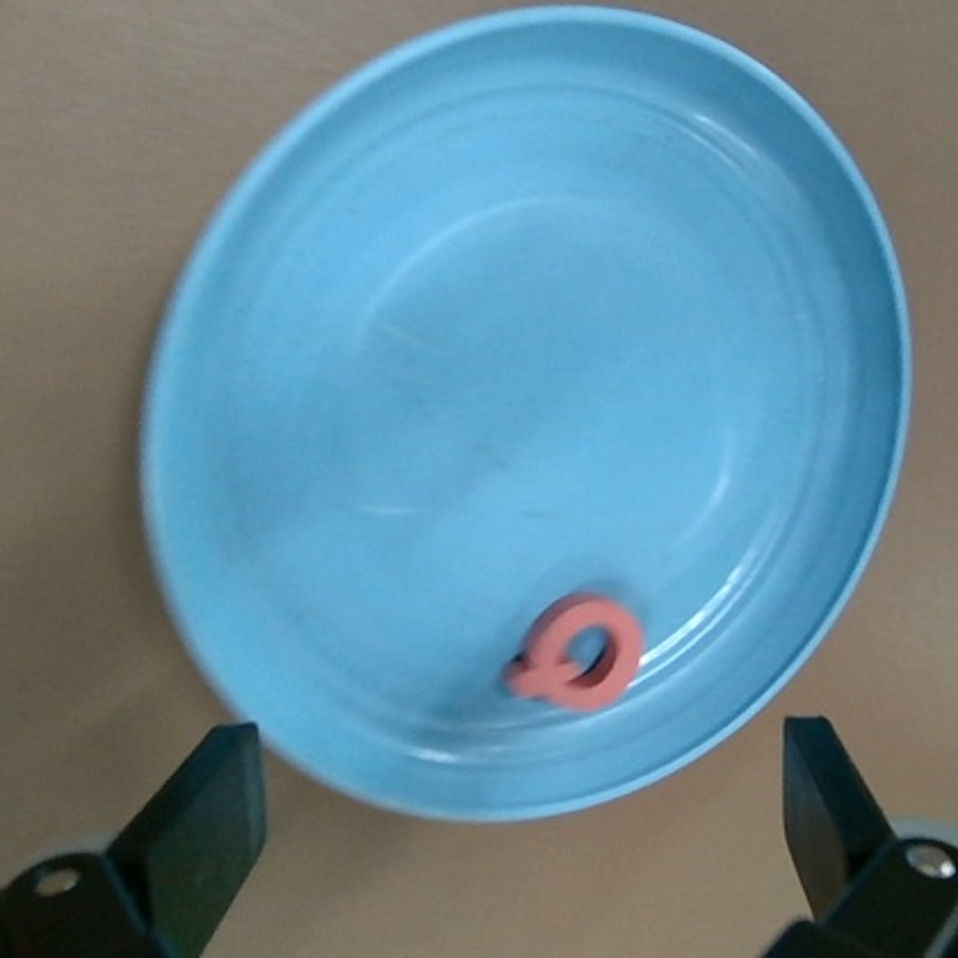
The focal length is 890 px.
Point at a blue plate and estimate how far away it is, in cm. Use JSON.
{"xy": [420, 320], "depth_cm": 20.9}
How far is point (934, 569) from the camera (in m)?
0.31
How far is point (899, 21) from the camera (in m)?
0.25
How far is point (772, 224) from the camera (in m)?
0.24
